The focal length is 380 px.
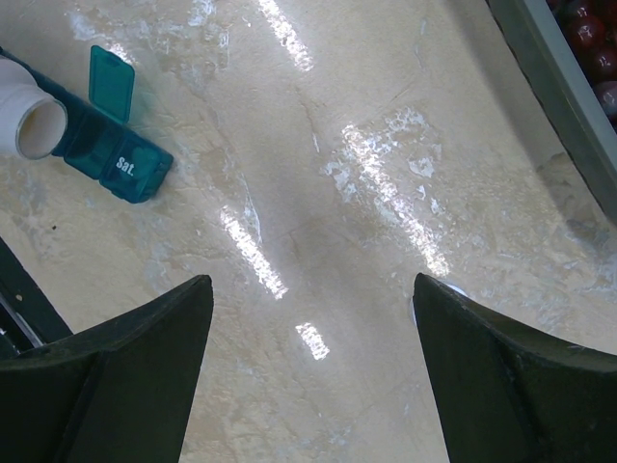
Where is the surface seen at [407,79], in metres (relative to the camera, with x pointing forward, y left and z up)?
(0.243, -0.059, 0.102)

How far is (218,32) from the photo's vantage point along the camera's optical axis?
0.25 metres

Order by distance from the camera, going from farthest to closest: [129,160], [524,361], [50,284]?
[50,284], [129,160], [524,361]

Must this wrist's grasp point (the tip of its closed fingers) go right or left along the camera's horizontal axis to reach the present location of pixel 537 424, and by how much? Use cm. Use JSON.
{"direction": "right", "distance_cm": 4.1}

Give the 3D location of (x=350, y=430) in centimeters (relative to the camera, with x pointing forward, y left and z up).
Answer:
(27.4, -2.5, -14.0)

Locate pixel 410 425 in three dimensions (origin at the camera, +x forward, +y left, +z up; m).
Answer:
(0.270, -0.068, -0.135)

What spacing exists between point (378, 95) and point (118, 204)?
19.4 cm

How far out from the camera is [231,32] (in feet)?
0.81

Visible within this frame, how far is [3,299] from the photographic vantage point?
283 mm

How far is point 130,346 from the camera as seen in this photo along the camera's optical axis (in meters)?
0.08

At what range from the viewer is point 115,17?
0.820ft

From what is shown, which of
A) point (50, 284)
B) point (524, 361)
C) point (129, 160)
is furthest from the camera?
point (50, 284)

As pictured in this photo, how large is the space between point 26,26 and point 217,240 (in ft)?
0.63

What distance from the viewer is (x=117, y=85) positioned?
220 mm

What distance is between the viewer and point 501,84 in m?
0.24

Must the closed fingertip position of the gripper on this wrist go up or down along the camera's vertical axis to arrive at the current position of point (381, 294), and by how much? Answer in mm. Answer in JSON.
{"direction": "down", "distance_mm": 21}

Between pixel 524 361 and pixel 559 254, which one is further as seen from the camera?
pixel 559 254

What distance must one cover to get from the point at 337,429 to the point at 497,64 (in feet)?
0.89

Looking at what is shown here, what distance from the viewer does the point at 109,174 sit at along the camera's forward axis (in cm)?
23.8

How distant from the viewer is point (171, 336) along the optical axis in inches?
4.17

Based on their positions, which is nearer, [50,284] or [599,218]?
[599,218]

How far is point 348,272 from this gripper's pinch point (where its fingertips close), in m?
0.11

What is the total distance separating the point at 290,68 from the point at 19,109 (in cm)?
15.2

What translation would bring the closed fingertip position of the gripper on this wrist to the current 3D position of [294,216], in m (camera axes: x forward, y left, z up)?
(0.109, 0.013, 0.032)

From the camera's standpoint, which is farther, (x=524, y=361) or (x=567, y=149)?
(x=567, y=149)

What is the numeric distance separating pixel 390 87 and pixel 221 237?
151 mm

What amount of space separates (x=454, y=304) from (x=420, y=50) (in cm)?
19.4
